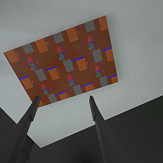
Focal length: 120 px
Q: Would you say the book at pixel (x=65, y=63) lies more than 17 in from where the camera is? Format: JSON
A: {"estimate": false}
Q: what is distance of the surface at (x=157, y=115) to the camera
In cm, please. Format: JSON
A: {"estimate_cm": 156.0}
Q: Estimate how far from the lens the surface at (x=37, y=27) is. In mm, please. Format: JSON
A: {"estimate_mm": 232}
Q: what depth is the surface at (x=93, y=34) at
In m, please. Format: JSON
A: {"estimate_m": 0.236}
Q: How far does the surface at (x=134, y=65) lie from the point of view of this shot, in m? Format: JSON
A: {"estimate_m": 0.293}
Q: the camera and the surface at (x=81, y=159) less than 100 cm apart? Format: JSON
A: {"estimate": false}
